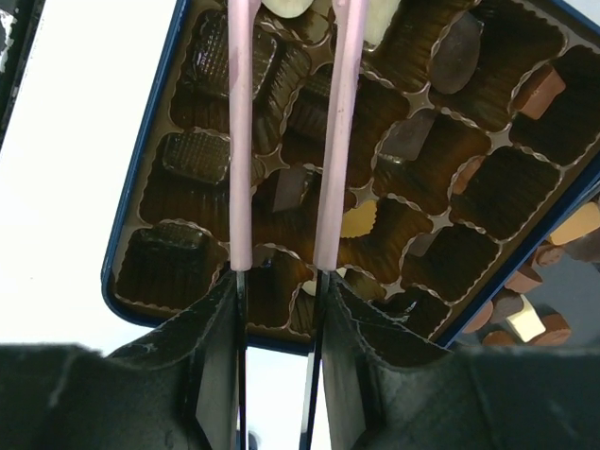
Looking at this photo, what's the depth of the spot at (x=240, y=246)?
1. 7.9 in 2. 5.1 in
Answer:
2
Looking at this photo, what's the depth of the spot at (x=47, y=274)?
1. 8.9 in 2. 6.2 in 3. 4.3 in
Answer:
1
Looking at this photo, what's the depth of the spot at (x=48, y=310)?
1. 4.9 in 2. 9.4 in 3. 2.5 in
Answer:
2
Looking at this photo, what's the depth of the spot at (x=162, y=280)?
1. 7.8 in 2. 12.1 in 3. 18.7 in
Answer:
1
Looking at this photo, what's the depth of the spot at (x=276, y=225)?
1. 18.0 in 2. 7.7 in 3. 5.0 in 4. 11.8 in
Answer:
2
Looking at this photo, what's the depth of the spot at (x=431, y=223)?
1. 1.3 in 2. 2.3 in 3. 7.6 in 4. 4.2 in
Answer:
3
